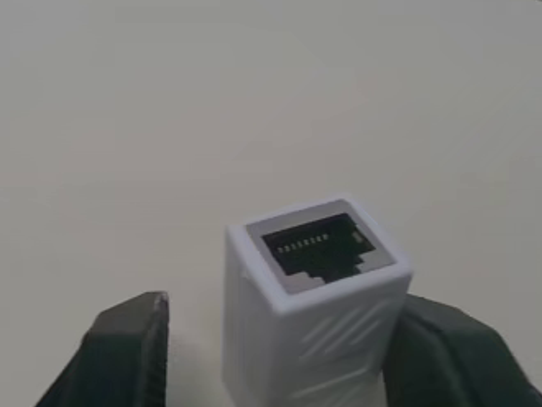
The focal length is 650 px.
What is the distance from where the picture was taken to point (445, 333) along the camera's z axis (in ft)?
0.259

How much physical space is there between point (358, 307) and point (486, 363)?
17mm

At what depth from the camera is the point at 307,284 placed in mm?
81

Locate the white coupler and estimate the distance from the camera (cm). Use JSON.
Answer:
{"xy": [316, 317], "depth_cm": 8.1}

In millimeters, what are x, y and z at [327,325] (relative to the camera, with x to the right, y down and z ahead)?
(7, 16, 83)

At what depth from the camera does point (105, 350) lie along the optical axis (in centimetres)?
7.8

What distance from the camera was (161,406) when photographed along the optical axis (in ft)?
0.304

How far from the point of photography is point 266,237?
0.087 metres

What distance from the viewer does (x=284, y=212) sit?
0.297 feet

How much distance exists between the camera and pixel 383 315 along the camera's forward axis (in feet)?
0.288

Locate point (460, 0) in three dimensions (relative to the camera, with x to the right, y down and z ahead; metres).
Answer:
(0.060, -0.064, 0.216)

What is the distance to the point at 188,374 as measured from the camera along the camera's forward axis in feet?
0.334
